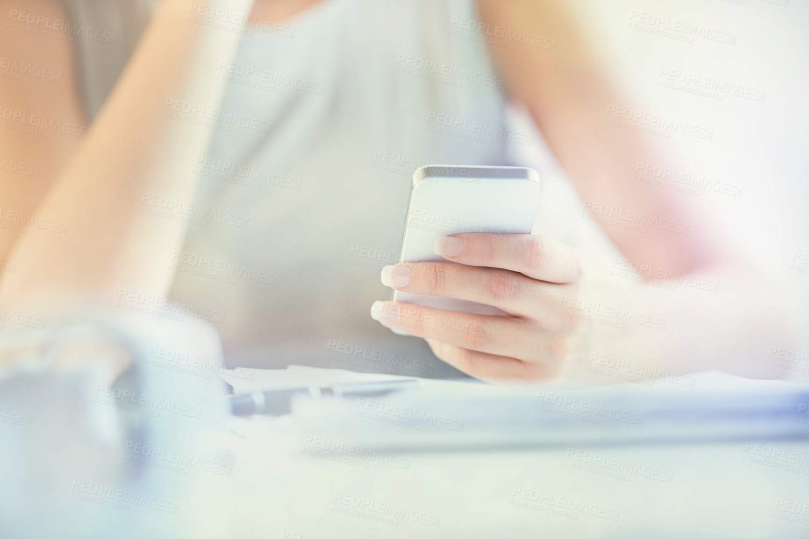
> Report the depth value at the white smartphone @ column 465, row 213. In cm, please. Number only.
26.2
